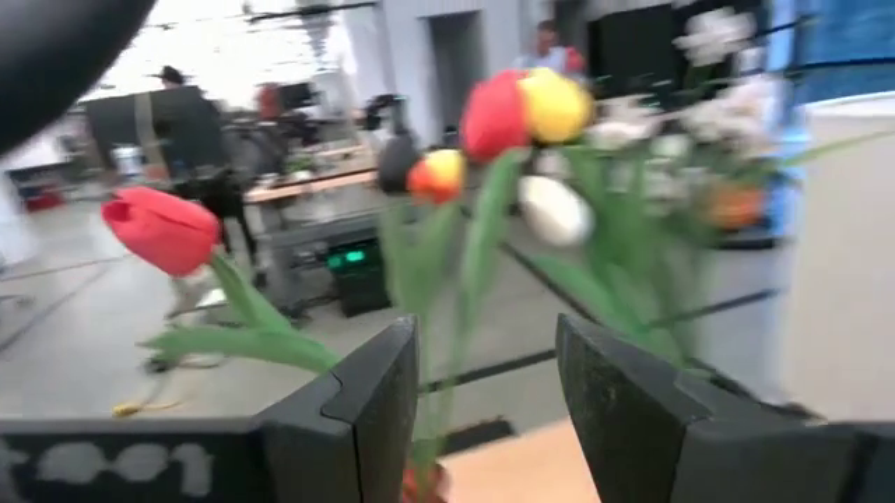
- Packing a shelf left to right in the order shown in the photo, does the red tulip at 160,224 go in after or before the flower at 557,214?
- Before.
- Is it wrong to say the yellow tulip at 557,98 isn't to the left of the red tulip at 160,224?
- No.
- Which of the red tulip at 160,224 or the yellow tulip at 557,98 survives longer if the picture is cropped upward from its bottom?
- The yellow tulip.
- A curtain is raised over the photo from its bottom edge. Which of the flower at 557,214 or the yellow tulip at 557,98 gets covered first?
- The flower.
